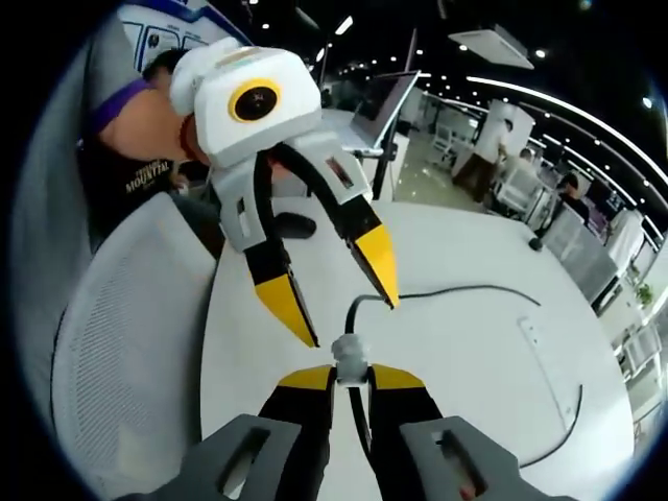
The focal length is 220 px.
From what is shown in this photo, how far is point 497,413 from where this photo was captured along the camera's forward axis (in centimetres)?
21.2

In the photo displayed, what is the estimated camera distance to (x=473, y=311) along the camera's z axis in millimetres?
363

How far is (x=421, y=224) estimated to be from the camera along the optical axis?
0.561 m

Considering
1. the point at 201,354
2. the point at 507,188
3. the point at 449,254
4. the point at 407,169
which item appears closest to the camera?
the point at 201,354

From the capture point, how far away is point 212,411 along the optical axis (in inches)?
7.09

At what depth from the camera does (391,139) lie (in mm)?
610

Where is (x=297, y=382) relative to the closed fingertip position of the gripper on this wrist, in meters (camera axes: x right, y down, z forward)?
(-0.023, -0.009, -0.042)

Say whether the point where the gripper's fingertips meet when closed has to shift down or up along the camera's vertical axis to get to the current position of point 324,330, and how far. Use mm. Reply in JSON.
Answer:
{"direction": "down", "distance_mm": 37}

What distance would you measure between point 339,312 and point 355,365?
21.8 cm

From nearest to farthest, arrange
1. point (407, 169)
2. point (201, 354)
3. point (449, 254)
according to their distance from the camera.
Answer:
point (201, 354) → point (449, 254) → point (407, 169)

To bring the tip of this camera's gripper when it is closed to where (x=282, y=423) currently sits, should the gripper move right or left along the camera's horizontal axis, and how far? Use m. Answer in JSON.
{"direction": "left", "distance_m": 0.023}

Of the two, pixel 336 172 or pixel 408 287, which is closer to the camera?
pixel 336 172

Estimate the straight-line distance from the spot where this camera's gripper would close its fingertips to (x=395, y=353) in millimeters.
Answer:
188

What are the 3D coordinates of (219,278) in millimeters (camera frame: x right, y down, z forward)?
(-207, 32, 330)

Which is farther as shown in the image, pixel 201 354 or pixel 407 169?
pixel 407 169

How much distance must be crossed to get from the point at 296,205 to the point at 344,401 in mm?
449

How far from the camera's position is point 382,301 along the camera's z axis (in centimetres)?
35.3

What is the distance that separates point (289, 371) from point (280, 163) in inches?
9.12

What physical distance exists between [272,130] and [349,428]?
288mm

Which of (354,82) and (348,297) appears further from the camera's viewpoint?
(354,82)

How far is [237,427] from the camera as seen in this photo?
0.157 ft

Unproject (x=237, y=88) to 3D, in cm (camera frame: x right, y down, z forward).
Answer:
(-5.0, -8.1, 7.3)

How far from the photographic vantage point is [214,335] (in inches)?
10.09

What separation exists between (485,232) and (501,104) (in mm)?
5213

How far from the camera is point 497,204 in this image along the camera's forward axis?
236.0cm

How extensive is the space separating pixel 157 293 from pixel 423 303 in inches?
16.16

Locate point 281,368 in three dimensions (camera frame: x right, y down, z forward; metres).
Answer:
(-0.077, 0.137, 0.245)
